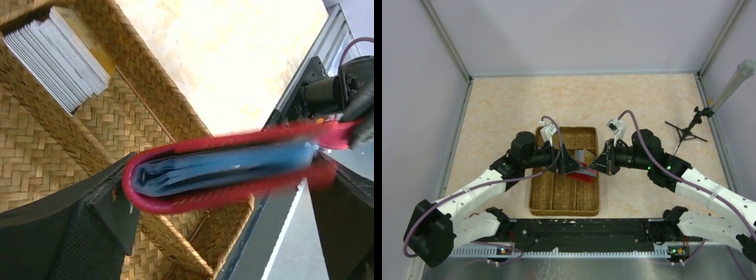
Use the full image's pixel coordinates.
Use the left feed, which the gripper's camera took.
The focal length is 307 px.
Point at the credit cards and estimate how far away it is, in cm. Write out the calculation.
Pixel: (58, 54)
Edges: (33, 20), (91, 95)
Apparent span = √((91 - 33)² + (95 - 20)²) = 95 px
Actual span ≈ 5.6 cm
Depth = focal length × actual span / apparent span = 307 × 5.6 / 95 = 18.1 cm
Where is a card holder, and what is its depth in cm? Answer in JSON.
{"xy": [218, 196], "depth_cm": 10.8}
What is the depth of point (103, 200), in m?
0.096
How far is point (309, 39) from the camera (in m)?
0.589
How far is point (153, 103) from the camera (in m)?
0.300
